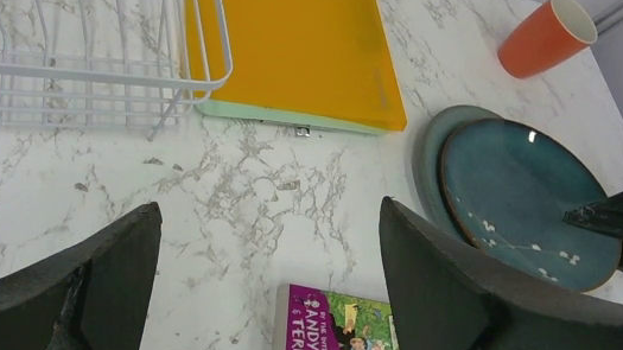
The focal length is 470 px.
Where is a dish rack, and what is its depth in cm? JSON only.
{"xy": [72, 35], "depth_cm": 41.4}
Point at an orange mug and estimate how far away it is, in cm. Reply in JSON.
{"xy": [558, 30], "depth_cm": 59.2}
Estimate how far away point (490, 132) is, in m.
0.55
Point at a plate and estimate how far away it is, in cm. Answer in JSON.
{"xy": [510, 180], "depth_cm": 54.0}
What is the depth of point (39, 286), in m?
0.08
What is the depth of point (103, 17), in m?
0.43
